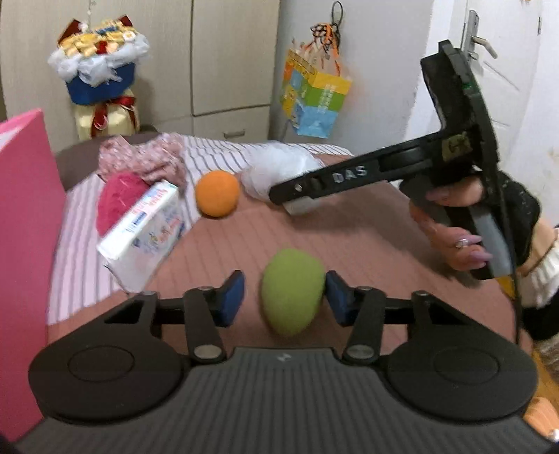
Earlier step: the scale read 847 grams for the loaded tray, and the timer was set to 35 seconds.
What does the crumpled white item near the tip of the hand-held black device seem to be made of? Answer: It seems to be made of thin plastic or a similar flimsy sheet material.
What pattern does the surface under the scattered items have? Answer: The surface has a pattern of thin stripes.
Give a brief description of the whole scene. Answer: Assorted items, including a rounded green object, an orange one, a white and silver package and some crumpled pieces, are spread over a tabletop. A hand on the right holds a black gripping device near a white crumpled item. A pink panel stands at the left edge, and pale cabinet doors are behind.
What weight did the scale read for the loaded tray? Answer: 847 grams
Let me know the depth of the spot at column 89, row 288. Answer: 15.0 cm.
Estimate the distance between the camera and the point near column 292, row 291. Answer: 13.9 cm.
